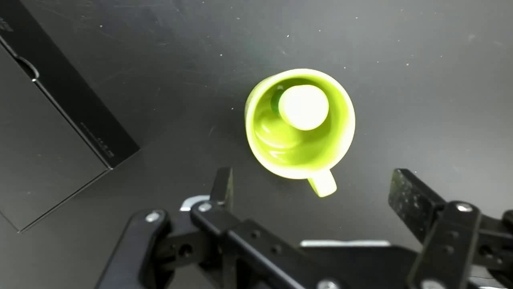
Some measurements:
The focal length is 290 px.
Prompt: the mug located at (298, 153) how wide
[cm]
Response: ~8.8 cm.

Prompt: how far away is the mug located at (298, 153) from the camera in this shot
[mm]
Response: ~294 mm.

